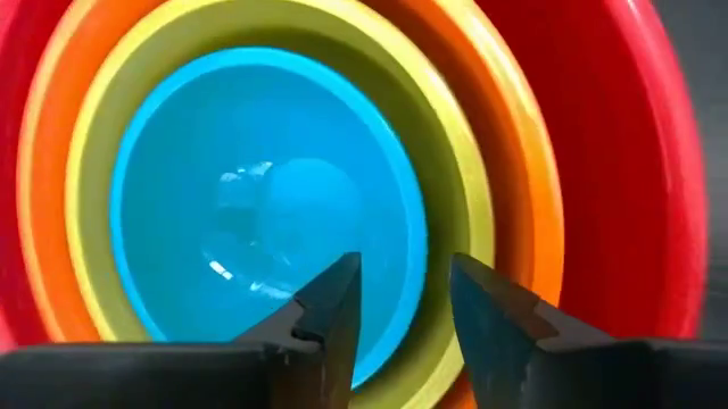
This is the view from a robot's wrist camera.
Based on this photo, does the end effector appear left of the red bowl at (x=589, y=46)? True or false?
true
To reach where the red bowl at (x=589, y=46) sits, must the teal blue bowl at (x=266, y=185) move closer to the camera or farther from the camera?
closer
Left or right: which lateral move takes the gripper toward the teal blue bowl at (x=266, y=185)?
left
can you tell me if the red bowl at (x=589, y=46) is down or up from the teal blue bowl at (x=266, y=185) in the picture?
up
